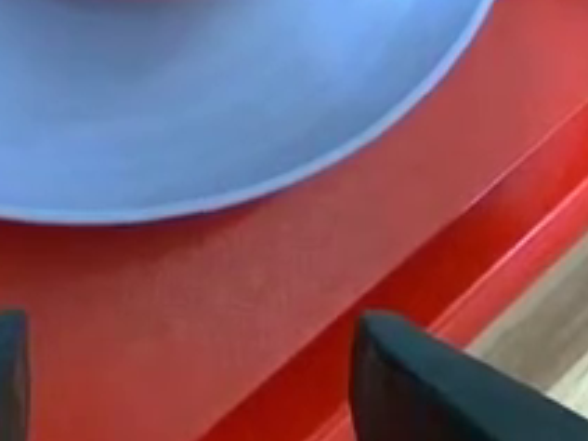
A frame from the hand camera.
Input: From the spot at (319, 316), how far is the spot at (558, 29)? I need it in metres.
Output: 0.120 m
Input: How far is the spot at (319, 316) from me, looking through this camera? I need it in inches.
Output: 9.4 in
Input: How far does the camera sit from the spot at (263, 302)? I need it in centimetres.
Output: 23.5 cm
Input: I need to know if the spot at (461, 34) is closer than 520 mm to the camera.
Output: Yep
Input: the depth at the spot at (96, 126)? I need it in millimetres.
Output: 219 mm
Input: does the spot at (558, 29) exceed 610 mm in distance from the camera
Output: Nope
